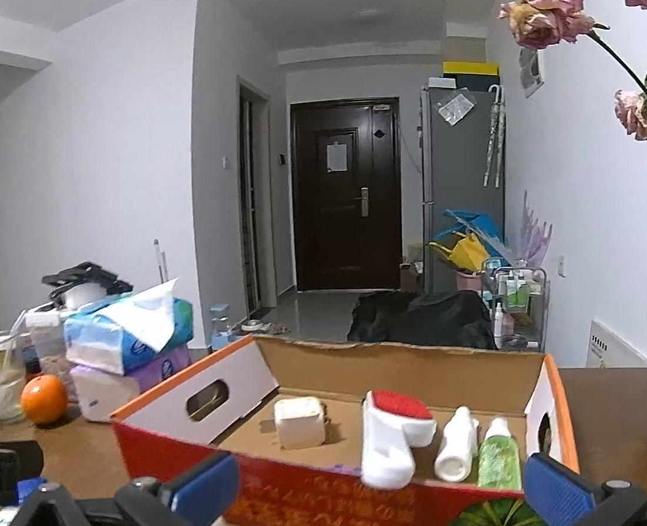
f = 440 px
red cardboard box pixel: (x=288, y=502)
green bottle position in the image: (x=498, y=455)
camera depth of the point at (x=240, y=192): 3.58 meters
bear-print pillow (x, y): no bear-print pillow in view
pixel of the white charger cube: (x=298, y=422)
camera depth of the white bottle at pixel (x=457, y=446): 0.30 meters
